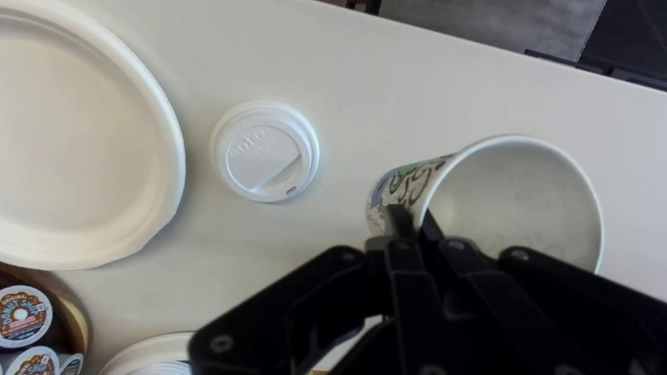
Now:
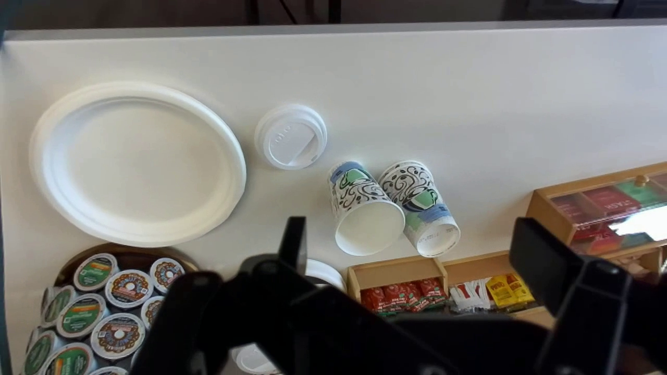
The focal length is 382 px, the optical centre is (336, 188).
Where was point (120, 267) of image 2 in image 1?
out of view
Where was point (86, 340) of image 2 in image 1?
out of view
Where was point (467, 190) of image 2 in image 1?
hidden
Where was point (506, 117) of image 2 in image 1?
hidden
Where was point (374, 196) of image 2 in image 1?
hidden
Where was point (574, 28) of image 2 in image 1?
out of view
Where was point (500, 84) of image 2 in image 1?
[576, 156]
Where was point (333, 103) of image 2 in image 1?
[336, 118]
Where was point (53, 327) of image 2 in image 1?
out of view
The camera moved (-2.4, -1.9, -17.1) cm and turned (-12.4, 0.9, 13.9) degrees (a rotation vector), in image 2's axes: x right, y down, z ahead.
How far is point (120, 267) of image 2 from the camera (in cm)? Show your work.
Same point in image 1: out of view, so can't triangulate
Depth ≈ 48.3 cm
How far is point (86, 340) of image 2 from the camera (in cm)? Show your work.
Same point in image 1: out of view, so can't triangulate
Depth ≈ 40.3 cm
